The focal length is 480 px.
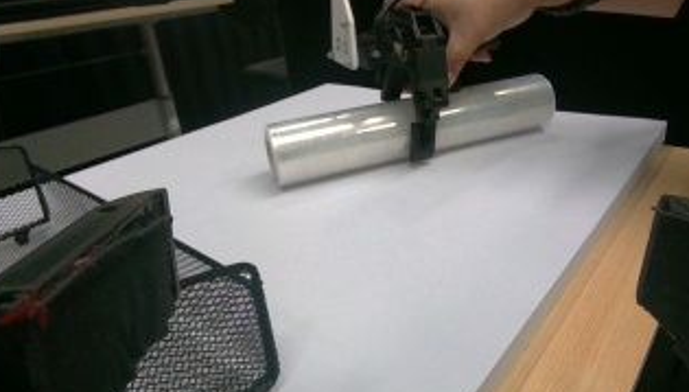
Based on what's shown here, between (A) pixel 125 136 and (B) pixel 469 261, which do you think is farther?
(A) pixel 125 136

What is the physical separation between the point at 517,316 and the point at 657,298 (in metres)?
0.181

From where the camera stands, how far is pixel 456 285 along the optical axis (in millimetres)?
285

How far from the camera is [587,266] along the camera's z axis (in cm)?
31.4

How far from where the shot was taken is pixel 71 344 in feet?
0.209

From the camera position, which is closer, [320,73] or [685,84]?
[685,84]

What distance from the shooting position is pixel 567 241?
1.025 feet

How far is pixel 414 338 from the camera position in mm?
249

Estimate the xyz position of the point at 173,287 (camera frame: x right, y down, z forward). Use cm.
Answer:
(-3.3, 1.8, 9.4)

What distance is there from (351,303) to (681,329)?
21.3 centimetres

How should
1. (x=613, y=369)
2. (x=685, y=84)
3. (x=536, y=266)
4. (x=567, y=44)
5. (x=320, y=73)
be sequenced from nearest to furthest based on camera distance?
(x=613, y=369), (x=536, y=266), (x=685, y=84), (x=567, y=44), (x=320, y=73)

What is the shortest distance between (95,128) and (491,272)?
5.438ft

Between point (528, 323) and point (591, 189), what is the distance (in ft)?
0.578

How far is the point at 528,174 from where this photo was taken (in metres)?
0.415

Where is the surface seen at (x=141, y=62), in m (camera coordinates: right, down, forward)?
(-0.727, -0.479, 1.715)

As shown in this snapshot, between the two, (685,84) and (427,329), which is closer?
(427,329)

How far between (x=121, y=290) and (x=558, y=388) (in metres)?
0.222

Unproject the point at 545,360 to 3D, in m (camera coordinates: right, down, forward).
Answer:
(0.106, 0.086, 0.245)

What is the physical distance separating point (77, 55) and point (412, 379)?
1742 mm

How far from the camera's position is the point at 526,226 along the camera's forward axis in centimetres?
33.8

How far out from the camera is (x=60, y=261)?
67 millimetres

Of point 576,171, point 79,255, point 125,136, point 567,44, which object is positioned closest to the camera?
point 79,255

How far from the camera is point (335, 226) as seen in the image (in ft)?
1.207
